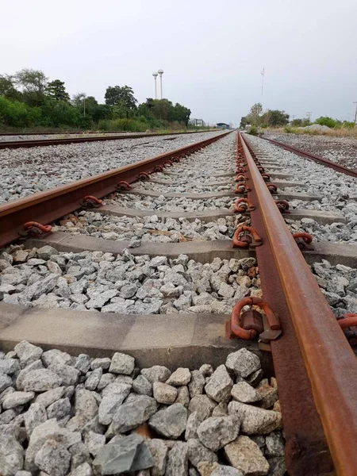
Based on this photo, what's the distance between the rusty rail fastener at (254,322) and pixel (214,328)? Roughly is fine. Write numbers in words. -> seven centimetres
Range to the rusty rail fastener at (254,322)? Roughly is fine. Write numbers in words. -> eighty-eight centimetres
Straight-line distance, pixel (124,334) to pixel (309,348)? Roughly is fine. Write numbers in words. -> thirty-one centimetres
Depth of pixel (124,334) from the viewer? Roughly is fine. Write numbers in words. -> eighty-nine centimetres
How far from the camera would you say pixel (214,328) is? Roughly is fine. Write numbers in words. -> eighty-nine centimetres
